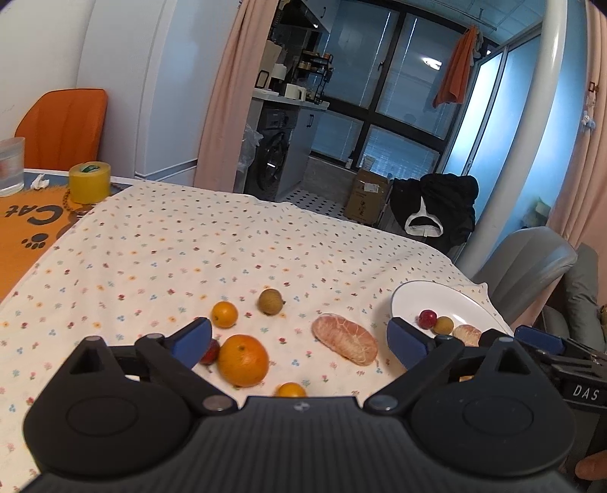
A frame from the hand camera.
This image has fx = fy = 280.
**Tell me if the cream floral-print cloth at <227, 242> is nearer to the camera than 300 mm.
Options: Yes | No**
No

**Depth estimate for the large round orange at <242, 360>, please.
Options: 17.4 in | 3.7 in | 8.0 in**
8.0 in

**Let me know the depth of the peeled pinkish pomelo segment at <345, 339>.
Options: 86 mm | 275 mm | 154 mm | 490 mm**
275 mm

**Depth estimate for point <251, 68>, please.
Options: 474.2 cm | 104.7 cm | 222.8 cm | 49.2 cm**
104.7 cm

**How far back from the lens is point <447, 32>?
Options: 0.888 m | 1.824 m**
1.824 m

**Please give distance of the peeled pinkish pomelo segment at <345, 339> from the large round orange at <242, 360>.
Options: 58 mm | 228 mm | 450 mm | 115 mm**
115 mm

